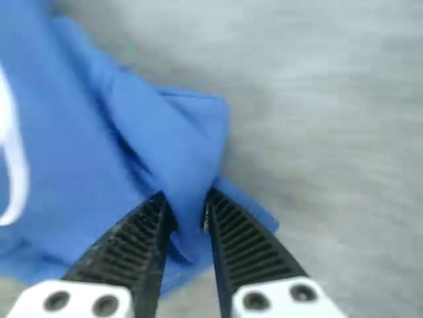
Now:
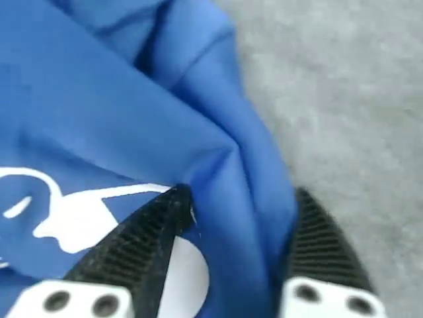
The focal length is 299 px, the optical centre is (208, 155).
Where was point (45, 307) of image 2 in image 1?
on the gripper
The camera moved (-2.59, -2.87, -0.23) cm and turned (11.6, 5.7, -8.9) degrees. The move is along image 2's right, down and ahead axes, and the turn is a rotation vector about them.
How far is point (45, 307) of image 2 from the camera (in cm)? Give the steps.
Match in image 1: it moves with the camera, so can't triangulate
Estimated depth ≈ 7.1 cm
